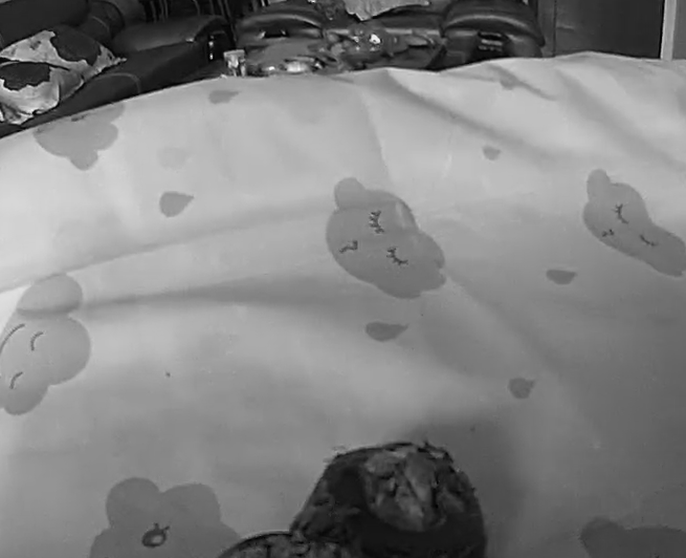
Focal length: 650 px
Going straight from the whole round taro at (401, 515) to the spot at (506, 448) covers 55 mm.
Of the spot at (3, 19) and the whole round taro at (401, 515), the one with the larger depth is the spot at (3, 19).
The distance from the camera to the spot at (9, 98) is 2163 mm.
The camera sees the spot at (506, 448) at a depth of 171 mm.
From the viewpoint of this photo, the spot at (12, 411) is 202 mm away.
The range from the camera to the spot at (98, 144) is 269 mm.
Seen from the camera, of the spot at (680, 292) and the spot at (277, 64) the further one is the spot at (277, 64).
